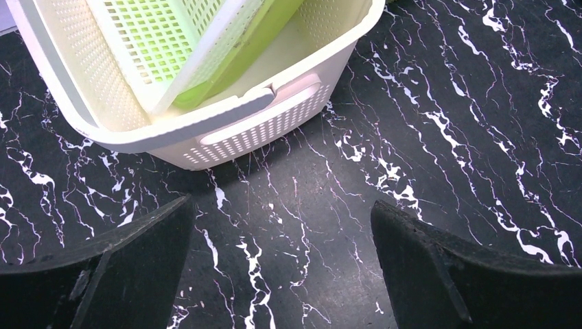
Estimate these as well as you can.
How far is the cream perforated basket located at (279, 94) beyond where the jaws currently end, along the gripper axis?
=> about 12cm
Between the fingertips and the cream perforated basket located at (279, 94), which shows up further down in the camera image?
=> the fingertips
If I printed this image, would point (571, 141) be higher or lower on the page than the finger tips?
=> higher
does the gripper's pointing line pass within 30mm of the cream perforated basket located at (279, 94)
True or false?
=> true
